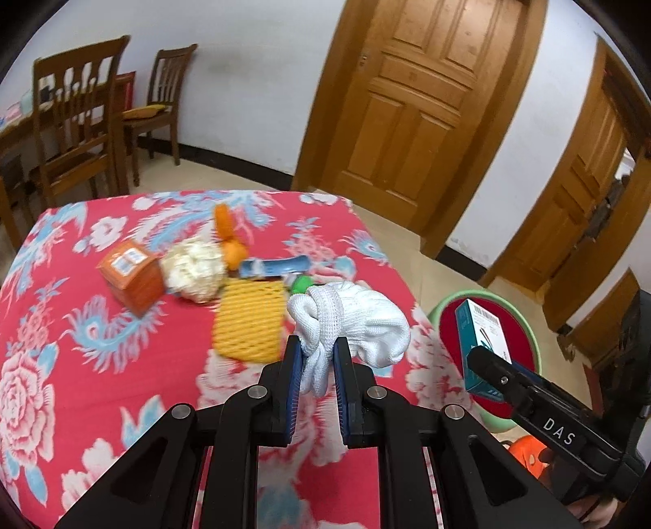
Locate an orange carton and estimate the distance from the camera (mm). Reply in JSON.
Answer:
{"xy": [132, 272], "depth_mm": 160}

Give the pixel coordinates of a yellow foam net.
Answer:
(248, 322)

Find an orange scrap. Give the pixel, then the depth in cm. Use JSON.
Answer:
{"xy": [228, 232], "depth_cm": 23.1}

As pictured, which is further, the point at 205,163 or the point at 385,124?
the point at 205,163

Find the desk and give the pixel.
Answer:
(81, 326)

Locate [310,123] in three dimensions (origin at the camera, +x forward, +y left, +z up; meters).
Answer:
(1.178, 0.052, 0.843)

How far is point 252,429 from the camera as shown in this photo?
0.061 m

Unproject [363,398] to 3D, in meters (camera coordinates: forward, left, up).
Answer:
(0.075, -0.014, -0.040)

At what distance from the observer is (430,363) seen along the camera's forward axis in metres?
0.237

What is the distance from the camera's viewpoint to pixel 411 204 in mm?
1487

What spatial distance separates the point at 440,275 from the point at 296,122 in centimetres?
120.4

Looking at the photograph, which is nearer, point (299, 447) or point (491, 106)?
point (299, 447)

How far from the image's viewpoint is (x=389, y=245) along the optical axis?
55.11 inches

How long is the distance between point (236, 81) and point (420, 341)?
1.658 meters

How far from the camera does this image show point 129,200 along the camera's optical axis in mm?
291

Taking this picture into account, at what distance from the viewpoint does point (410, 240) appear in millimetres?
1509

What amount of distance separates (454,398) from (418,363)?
5.7cm

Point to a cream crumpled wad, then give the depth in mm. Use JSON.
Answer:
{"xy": [195, 269], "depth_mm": 192}

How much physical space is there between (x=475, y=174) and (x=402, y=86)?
636 millimetres

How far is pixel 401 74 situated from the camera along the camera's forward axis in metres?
1.003

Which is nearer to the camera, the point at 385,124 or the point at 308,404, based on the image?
the point at 308,404

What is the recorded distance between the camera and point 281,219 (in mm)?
348
